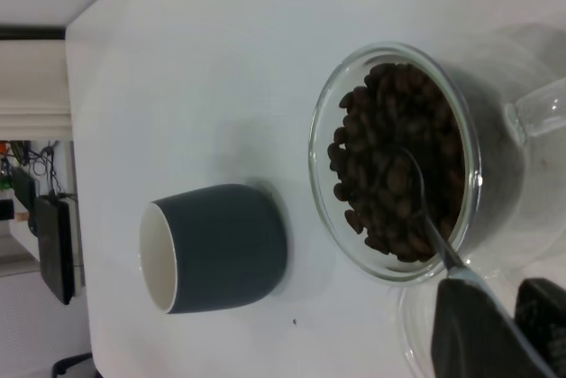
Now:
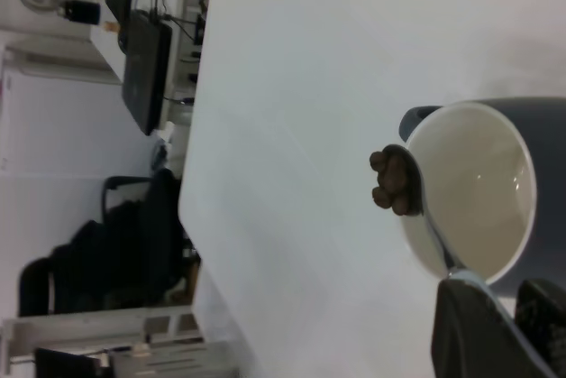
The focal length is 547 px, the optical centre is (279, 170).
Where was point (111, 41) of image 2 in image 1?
[24, 229]
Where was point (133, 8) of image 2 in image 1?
[38, 195]
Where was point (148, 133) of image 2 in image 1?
[67, 302]
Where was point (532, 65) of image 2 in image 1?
[223, 171]
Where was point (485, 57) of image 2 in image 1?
[206, 173]
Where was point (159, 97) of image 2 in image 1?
[70, 267]
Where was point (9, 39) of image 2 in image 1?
out of view
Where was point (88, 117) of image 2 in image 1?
[22, 309]
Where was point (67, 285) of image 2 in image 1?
out of view
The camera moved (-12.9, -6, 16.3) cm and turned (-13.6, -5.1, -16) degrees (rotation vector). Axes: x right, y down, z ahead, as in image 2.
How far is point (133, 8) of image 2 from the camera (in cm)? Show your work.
In image 1: (38, 195)
Lens distortion: small
Without the rotation = (38, 195) rotated by (13.6, 5.1, 16) degrees = (108, 6)
Shift in x = 108 - 133 = -25 px
Pixels from centre = 108 - 279 = -171 px
Depth = (focal length * move right - pixels from centre * move ahead) / shift = (547 * (-12.9) - (-171) * 16.3) / (-25) = (-7056.3 - (-2787.3)) / (-25) = -4269 / (-25) = 170.8 cm
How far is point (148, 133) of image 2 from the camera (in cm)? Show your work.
In image 1: (67, 302)
Lens distortion: small
Without the rotation = (67, 302) rotated by (13.6, 5.1, 16) degrees = (115, 116)
Shift in x = 115 - 148 = -33 px
Pixels from centre = 115 - 279 = -164 px
Depth = (focal length * move right - pixels from centre * move ahead) / shift = (547 * (-12.9) - (-164) * 16.3) / (-33) = (-7056.3 - (-2673.2)) / (-33) = -4383.1 / (-33) = 132.8 cm
